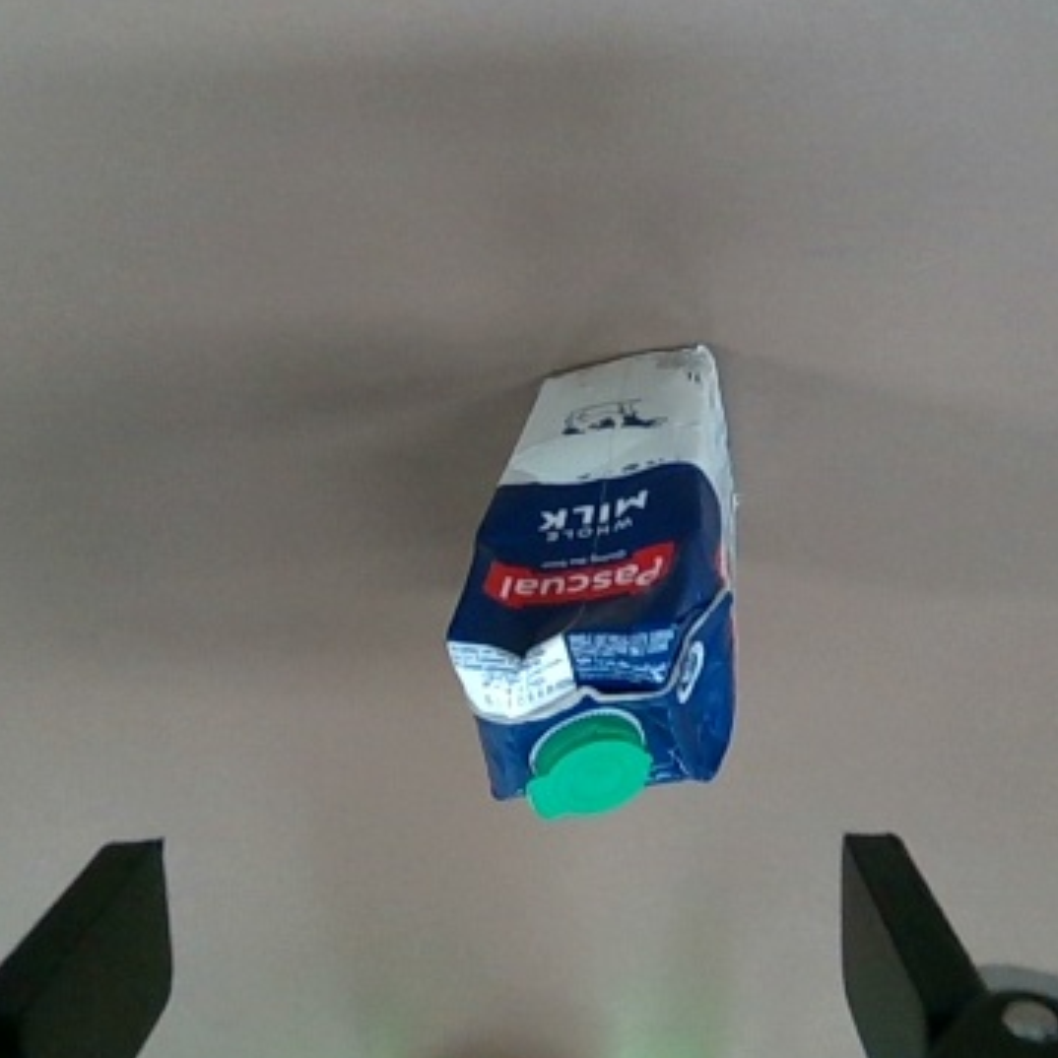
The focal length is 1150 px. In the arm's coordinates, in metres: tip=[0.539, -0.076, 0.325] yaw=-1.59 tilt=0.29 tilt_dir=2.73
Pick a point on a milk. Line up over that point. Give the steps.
Milk: at (598, 610)
Spot straight below the gripper: (637, 280)
Gap right in the picture: about 0.001 m
Gap up in the picture: about -0.045 m
Picture right, in the arm's axes = (cos(yaw), sin(yaw)) = (cos(-1.59), sin(-1.59)) = (-0.019, -1.000)
Picture up, in the arm's axes = (-sin(yaw), cos(yaw)) = (1.000, -0.019)
Move = gap right * picture right + gap up * picture up = 0.001 * (-0.019, -1.000) + (-0.045) * (1.000, -0.019) = (-0.045, 0.000) m
Target = tip + move = (0.539, -0.076) + (-0.045, 0.000) = (0.494, -0.076) m
Length of the move = sqrt((-0.045)^2 + 0.000^2) = 0.045 m
Lined up before the move (within 0.02 m)? 0.045 >= 0.02, so no
